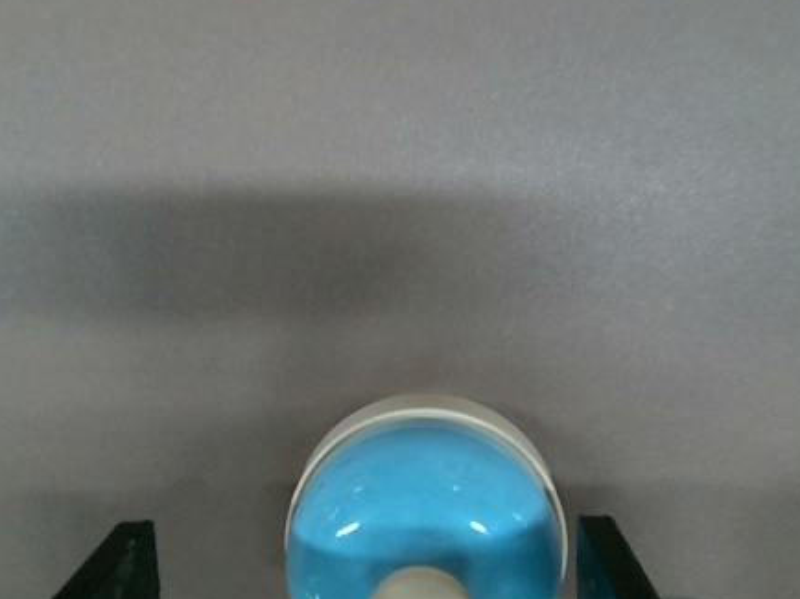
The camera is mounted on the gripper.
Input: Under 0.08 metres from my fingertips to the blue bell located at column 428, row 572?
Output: yes
